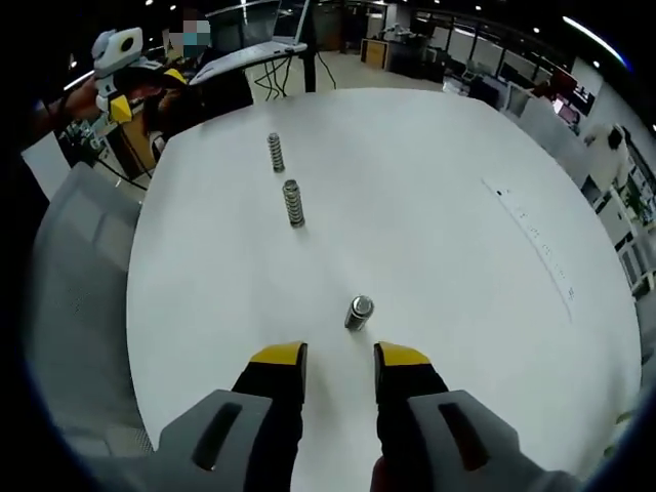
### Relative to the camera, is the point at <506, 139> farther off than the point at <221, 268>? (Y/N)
Y

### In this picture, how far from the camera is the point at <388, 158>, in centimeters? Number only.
30.8

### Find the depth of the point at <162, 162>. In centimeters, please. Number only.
32.6

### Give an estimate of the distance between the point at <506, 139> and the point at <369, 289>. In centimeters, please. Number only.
63.5

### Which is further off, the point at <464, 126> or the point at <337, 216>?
point at <464, 126>

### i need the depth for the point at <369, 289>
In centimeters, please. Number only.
19.9

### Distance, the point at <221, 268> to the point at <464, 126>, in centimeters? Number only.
60.2

